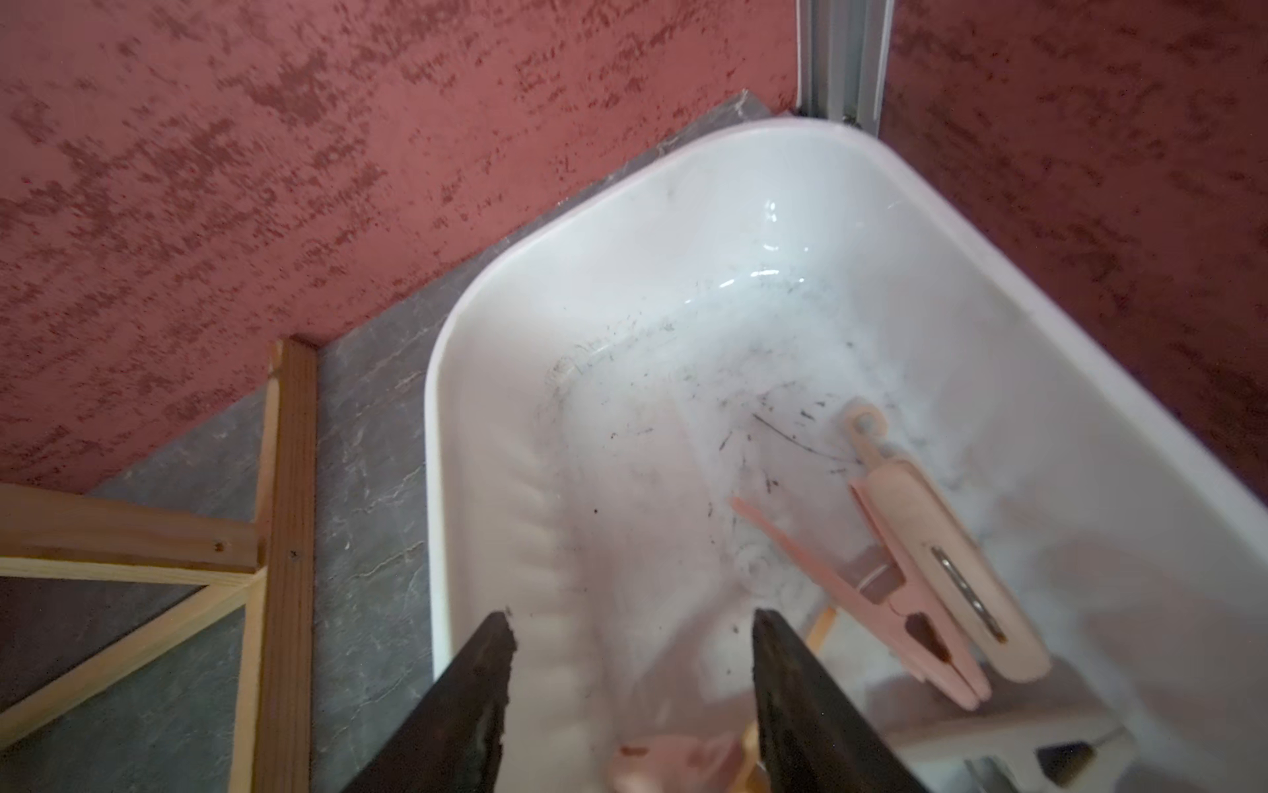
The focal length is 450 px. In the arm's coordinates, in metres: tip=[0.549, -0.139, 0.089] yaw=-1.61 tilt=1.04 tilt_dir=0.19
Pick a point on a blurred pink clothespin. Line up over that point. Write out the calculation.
Blurred pink clothespin: at (664, 756)
Spot straight below the gripper: (703, 654)
Gap right in the picture: about -0.012 m
Gap up in the picture: about -0.024 m
Picture right, in the arm's axes = (cos(yaw), sin(yaw)) = (cos(-1.61), sin(-1.61)) = (-0.039, -0.999)
Picture up, in the arm's axes = (-sin(yaw), cos(yaw)) = (0.999, -0.039)
Move = gap right * picture right + gap up * picture up = -0.012 * (-0.039, -0.999) + (-0.024) * (0.999, -0.039) = (-0.024, 0.013) m
Goal = tip + move = (0.549, -0.139) + (-0.024, 0.013) = (0.525, -0.126) m
Length of the move = sqrt((-0.024)^2 + 0.013^2) = 0.027 m
Lined up before moving (within 0.02 m)? 0.027 >= 0.02, so no
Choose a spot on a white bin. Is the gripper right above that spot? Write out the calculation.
White bin: at (440, 384)
Spot straight below the gripper: (703, 654)
Gap right in the picture: about -0.077 m
Gap up in the picture: about 0.080 m
Picture right, in the arm's axes = (cos(yaw), sin(yaw)) = (cos(-1.61), sin(-1.61)) = (-0.039, -0.999)
Picture up, in the arm's axes = (-sin(yaw), cos(yaw)) = (0.999, -0.039)
Move = gap right * picture right + gap up * picture up = -0.077 * (-0.039, -0.999) + 0.080 * (0.999, -0.039) = (0.083, 0.074) m
Goal = tip + move = (0.549, -0.139) + (0.083, 0.074) = (0.632, -0.065) m
Length of the move = sqrt(0.083^2 + 0.074^2) = 0.111 m
Lined up (within 0.02 m)? 0.111 >= 0.02, so no
